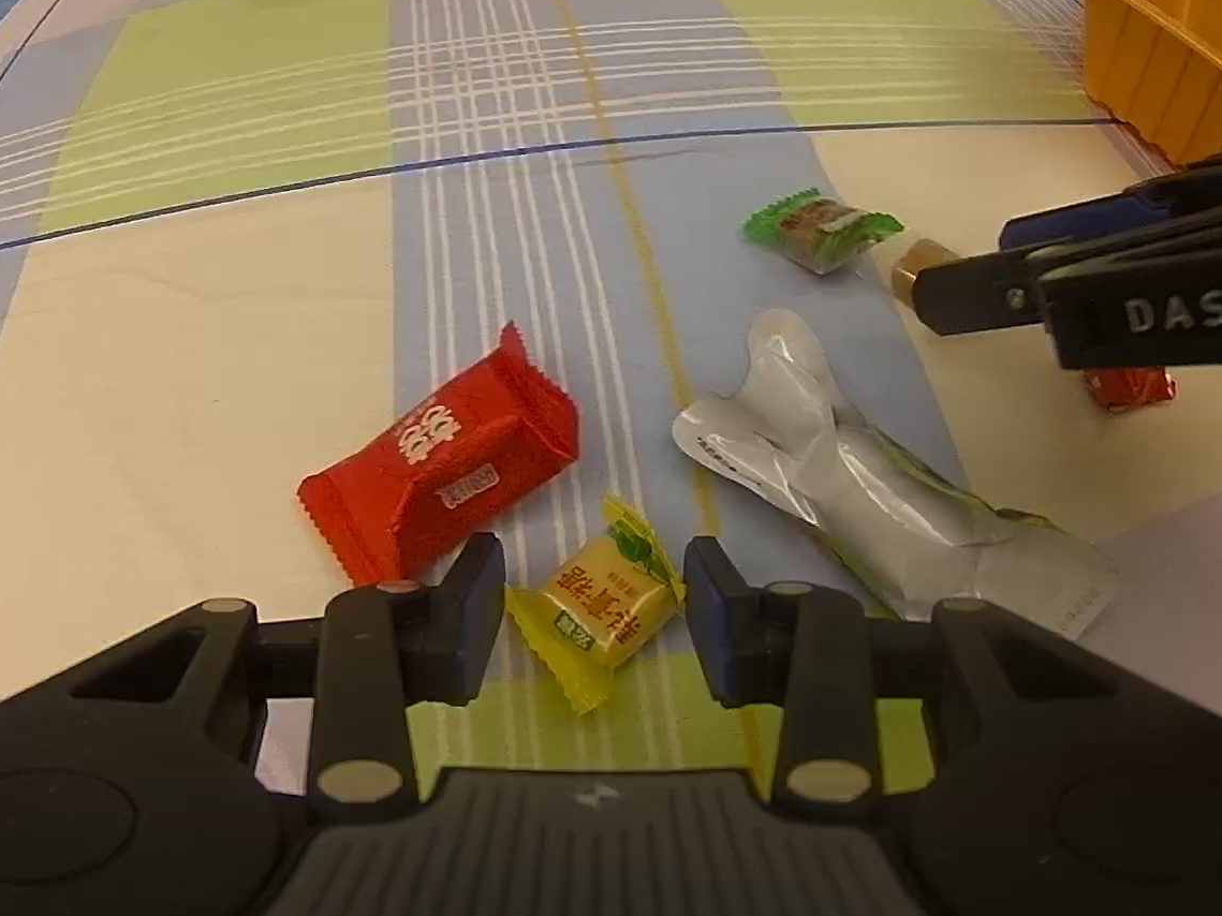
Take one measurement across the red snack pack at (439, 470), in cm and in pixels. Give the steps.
Physical size ≈ 6.4 cm
Opposite edges: (331, 553), (554, 383)
Size in pixels = √((554 - 331)² + (553 - 383)²) = 280 px
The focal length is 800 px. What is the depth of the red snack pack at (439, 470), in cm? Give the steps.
Depth = focal length · physical size / size in pixels = 800 · 6.4 / 280 = 18.3 cm
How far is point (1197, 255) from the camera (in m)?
0.107
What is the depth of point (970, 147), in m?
0.275
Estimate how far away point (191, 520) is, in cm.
18.6
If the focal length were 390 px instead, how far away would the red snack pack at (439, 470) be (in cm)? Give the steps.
Depth = focal length · physical size / size in pixels = 390 · 6.4 / 280 = 8.9 cm
